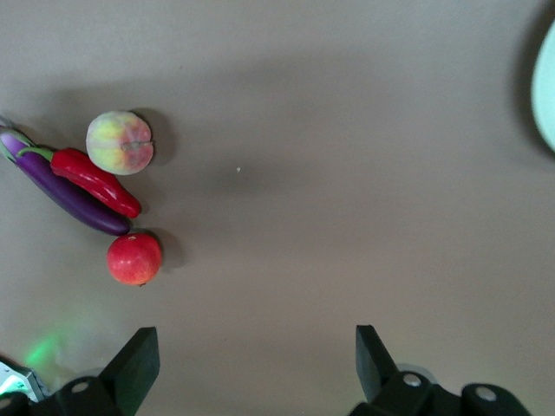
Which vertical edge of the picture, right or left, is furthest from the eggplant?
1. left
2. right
2
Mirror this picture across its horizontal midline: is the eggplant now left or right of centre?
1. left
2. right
1
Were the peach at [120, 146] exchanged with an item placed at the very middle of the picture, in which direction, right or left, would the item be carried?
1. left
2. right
1
